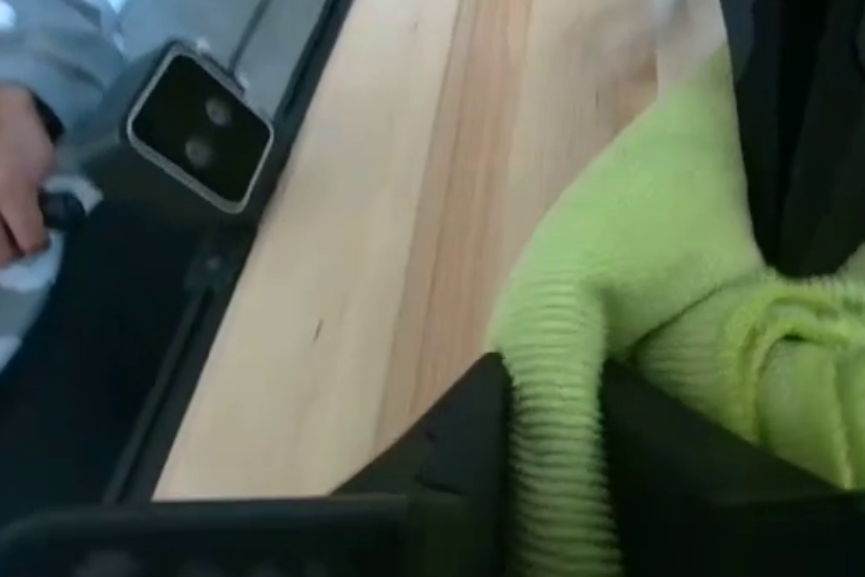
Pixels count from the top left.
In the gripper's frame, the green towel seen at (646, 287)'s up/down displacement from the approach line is 0.020 meters up.
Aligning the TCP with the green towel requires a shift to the right.
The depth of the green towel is 0.100 meters.
